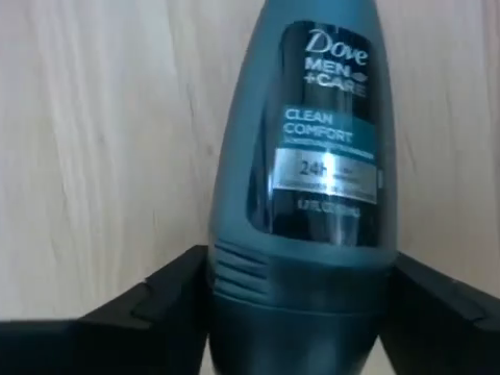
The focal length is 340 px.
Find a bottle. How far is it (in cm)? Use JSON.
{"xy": [301, 254], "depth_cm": 7.5}
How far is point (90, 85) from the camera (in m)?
0.126
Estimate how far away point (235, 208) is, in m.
0.079
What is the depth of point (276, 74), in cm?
7.8
